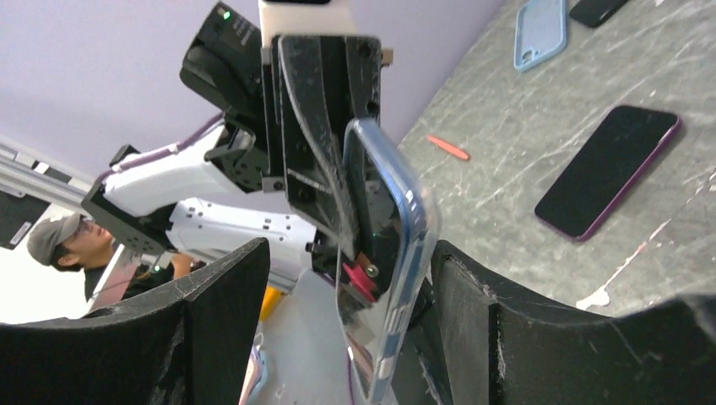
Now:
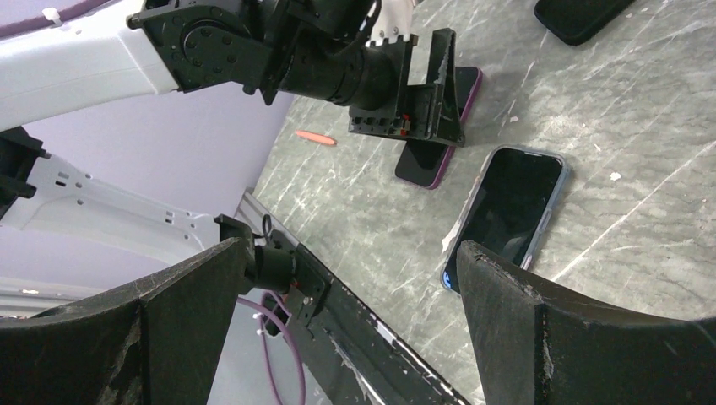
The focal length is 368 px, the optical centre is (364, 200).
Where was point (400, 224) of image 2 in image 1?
[527, 268]
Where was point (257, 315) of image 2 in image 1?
hidden
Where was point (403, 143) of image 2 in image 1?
[552, 179]
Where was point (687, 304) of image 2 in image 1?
out of view
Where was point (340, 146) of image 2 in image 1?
[473, 163]
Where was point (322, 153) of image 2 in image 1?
[452, 165]
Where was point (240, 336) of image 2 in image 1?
[327, 319]
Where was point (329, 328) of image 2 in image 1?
[420, 348]
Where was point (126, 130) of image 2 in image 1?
hidden
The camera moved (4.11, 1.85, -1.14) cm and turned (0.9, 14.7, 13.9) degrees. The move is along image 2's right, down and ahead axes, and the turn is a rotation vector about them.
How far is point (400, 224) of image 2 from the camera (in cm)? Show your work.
Match in image 1: (527, 268)
Lens distortion: small
Corrected for the turn = (527, 268) rotated by (-0.9, -14.7, -13.9) degrees = (436, 241)
Disparity in x = 436 - 400 = 36 px
Pixels from centre = 436 - 364 = 72 px
Depth = (focal length · move right - pixels from centre · move ahead) / disparity = (368 · 4.11 - 72 · (-1.14)) / 36 = (1512.48 - (-82.08)) / 36 = 1594.56 / 36 = 44.3 cm
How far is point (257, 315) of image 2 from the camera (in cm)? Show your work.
Match in image 1: hidden, so can't triangulate
Estimated depth ≈ 60.4 cm
